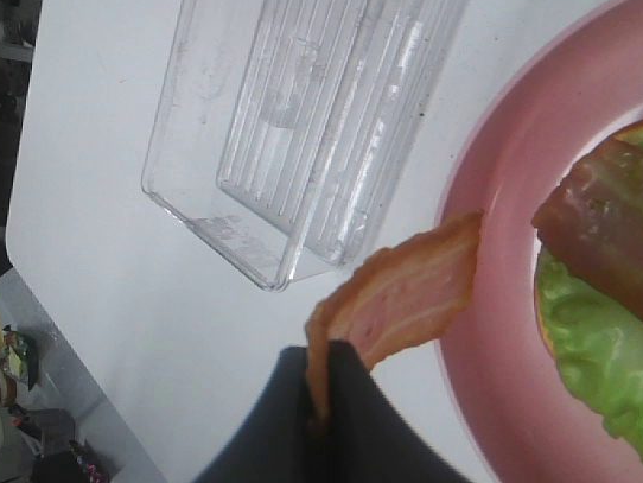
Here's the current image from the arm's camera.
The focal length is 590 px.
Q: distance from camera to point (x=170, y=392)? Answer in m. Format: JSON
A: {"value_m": 0.430}
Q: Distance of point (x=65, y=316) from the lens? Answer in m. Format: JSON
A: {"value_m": 0.541}
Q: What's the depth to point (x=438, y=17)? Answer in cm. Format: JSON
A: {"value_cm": 27.4}
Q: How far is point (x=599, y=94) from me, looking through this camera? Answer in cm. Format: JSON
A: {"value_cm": 21.9}
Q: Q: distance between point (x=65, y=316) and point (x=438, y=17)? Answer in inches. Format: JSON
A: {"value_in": 16.9}
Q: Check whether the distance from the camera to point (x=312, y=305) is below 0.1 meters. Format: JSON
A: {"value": false}
